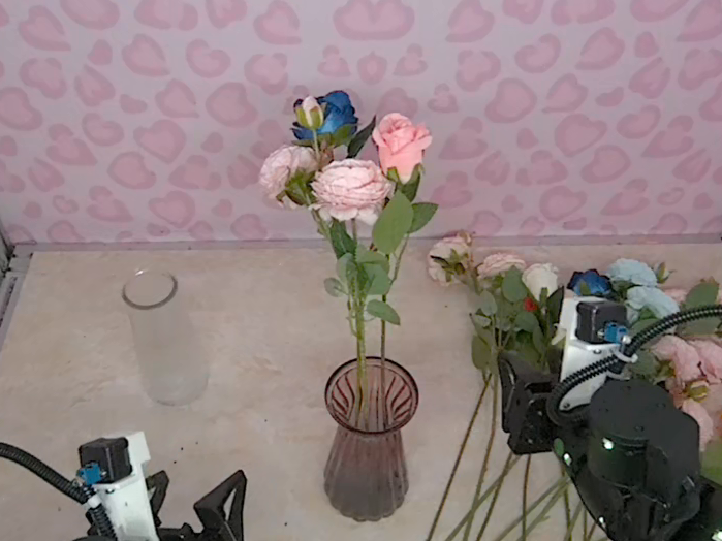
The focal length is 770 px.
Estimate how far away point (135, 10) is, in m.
0.975
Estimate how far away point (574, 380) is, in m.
0.600
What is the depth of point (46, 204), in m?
1.214
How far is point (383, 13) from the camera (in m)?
0.985
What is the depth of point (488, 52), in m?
1.025
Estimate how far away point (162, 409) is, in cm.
104.4
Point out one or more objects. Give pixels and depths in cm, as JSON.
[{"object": "pink peony stem in vase", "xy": [340, 190], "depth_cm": 72.0}, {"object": "pink ribbed glass vase", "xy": [371, 399], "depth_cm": 84.8}, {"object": "pink rose bud spray", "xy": [453, 258], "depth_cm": 116.7}, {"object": "tall clear ribbed glass vase", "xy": [153, 289], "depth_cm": 91.8}]
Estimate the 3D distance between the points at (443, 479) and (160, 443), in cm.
36.8
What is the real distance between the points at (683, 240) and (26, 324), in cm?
104.7
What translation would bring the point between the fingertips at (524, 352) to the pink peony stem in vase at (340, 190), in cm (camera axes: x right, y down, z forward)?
-17.6, -15.2, -1.8
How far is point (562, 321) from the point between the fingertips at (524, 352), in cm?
10.1
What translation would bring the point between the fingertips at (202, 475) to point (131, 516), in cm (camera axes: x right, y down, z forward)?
-3.9, 1.1, -10.4
